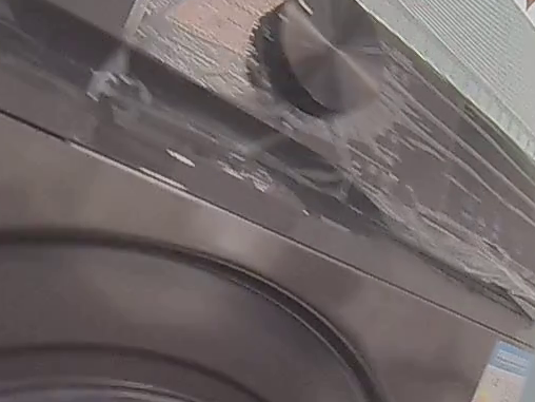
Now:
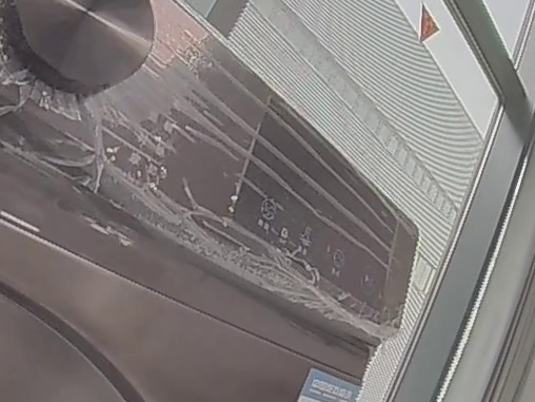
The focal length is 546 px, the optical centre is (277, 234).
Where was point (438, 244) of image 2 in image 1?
out of view
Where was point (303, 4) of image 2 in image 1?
out of view
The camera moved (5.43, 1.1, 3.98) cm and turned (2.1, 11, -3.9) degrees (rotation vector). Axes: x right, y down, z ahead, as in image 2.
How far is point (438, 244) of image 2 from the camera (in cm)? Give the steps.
In image 1: out of view, so can't triangulate
Depth by eye ≈ 202.3 cm
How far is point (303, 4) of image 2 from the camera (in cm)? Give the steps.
In image 1: out of view, so can't triangulate
Depth by eye ≈ 128.9 cm
